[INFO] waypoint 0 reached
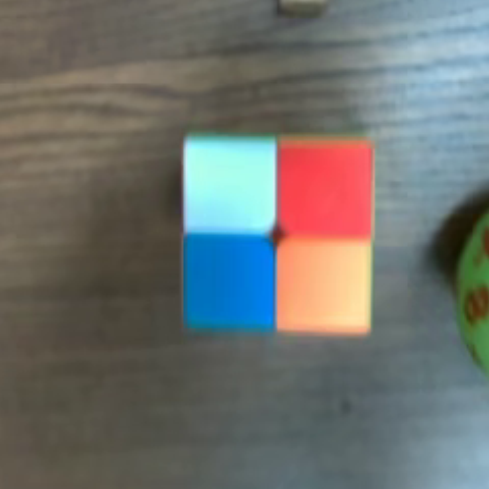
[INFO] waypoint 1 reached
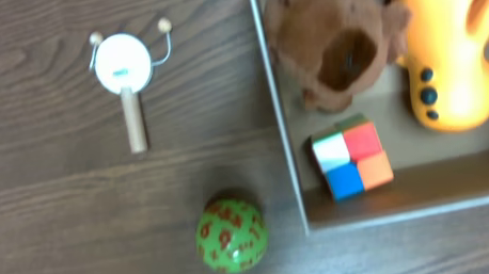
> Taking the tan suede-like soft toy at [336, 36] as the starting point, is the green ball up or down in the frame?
down
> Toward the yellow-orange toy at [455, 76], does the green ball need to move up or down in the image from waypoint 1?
up
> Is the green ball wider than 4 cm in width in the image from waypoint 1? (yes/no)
yes
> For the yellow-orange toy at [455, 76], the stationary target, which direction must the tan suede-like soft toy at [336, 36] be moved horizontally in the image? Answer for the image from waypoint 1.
right
